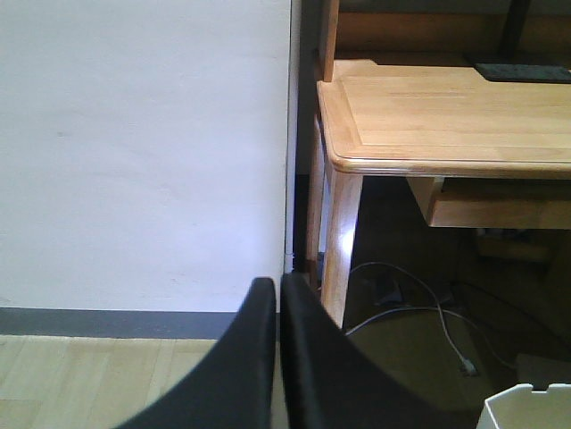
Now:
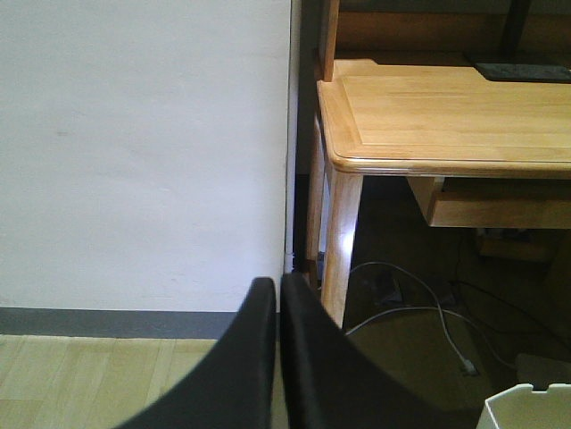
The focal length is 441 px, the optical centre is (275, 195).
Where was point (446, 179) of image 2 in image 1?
[446, 179]
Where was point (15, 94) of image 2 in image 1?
[15, 94]
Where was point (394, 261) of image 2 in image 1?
[394, 261]
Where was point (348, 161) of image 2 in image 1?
[348, 161]
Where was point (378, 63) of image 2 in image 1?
[378, 64]
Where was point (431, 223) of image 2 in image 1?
[431, 224]
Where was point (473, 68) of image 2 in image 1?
[473, 68]
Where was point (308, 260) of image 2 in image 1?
[308, 260]
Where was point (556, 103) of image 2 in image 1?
[555, 103]
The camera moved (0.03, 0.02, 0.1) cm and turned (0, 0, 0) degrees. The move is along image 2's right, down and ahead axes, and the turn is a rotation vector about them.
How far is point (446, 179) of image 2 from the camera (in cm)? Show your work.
Same point in image 1: (446, 179)
Lens distortion: small
Without the rotation = (446, 179) rotated by (0, 0, 0) degrees = (446, 179)
Disparity in x = 446 - 446 = 0 px, too small to triangulate
Estimated depth: about 63.9 cm
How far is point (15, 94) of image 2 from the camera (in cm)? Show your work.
Same point in image 1: (15, 94)
Lens distortion: small
Without the rotation = (15, 94) rotated by (0, 0, 0) degrees = (15, 94)
Disparity in x = 15 - 15 = 0 px, too small to triangulate
Estimated depth: about 86.3 cm
